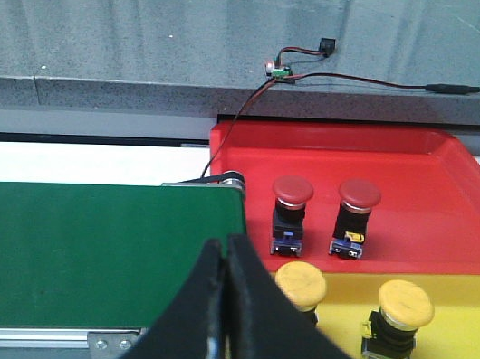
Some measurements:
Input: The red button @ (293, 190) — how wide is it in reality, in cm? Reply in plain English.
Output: Around 4 centimeters, I'd say.
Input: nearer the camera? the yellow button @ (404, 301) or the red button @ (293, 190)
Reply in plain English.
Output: The yellow button is the nearer one.
